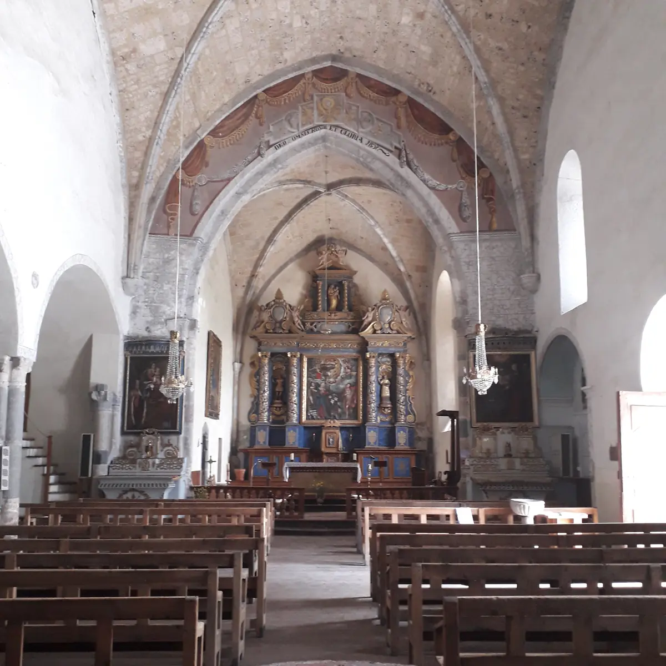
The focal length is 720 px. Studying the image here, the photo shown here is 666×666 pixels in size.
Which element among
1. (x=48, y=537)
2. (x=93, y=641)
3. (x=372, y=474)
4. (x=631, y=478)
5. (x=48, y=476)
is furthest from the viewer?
(x=372, y=474)

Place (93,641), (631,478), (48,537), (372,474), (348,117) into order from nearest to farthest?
(93,641) < (48,537) < (631,478) < (348,117) < (372,474)

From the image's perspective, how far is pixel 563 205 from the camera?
13.9 meters

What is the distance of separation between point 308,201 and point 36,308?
11.5m

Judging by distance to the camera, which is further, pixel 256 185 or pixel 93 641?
pixel 256 185

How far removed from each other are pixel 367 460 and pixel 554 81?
1277 cm

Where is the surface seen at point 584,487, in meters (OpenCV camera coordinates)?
(4.83, 2.96, 13.88)

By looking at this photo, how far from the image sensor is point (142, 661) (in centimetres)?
458

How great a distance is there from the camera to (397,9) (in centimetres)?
1396

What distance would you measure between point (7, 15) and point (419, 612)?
906cm

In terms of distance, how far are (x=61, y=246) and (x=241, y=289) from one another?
1169 cm

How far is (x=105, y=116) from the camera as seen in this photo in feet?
45.3

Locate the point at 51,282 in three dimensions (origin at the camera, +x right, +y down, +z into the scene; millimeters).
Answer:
(-4362, -779, 11188)

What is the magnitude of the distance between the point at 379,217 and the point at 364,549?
13088mm

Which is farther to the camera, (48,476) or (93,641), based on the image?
(48,476)

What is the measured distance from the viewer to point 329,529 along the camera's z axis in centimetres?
1381

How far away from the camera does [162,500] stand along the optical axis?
33.8 ft

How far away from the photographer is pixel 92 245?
43.2 feet

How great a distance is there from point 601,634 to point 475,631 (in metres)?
0.78

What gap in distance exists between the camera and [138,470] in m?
14.5

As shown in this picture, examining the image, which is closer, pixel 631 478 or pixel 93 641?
pixel 93 641

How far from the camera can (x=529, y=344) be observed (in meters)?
15.0

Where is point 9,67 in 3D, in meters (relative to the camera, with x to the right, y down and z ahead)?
(-4.24, -3.47, 9.45)
